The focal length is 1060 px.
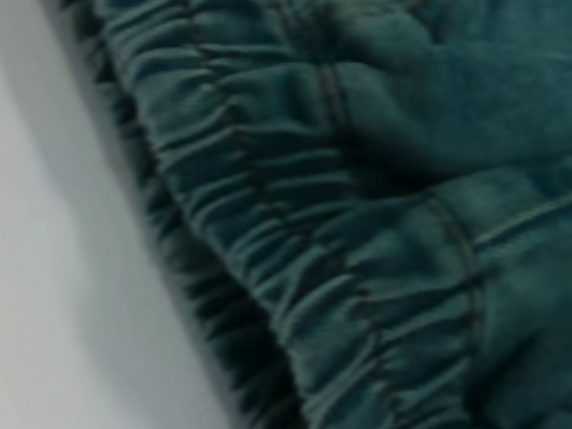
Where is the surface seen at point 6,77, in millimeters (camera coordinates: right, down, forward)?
(-59, -29, 229)

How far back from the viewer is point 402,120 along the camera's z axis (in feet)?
0.742

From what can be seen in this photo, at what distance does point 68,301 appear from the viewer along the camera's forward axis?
21.1cm

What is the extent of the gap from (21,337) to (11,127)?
0.152 feet

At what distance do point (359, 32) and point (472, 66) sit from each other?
0.094 ft

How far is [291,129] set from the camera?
8.40 inches

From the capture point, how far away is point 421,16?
243 mm

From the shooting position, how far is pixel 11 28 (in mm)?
234

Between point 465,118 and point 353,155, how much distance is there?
0.098ft

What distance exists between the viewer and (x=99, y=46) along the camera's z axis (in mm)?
226

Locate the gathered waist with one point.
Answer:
(329,341)

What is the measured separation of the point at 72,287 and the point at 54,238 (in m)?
0.011

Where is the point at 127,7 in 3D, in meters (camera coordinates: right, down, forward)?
(-0.031, -0.041, 0.214)

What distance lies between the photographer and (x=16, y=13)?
236 millimetres

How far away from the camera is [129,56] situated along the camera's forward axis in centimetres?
21.2
